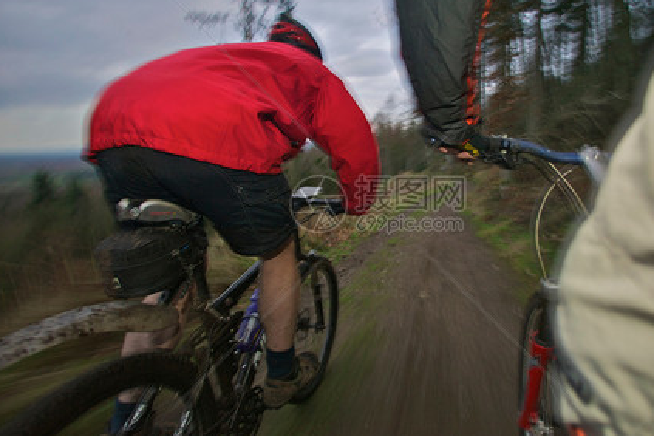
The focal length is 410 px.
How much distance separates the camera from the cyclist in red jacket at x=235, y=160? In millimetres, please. 1254 mm.
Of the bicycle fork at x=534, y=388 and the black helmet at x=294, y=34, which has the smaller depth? The bicycle fork.
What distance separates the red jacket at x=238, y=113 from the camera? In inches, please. 48.8 in.
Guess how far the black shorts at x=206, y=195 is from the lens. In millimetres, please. 1264 mm.
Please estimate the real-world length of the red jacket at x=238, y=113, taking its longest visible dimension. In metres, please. 0.835 m.
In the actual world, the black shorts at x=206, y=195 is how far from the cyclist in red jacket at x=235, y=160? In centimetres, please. 14.3 cm.
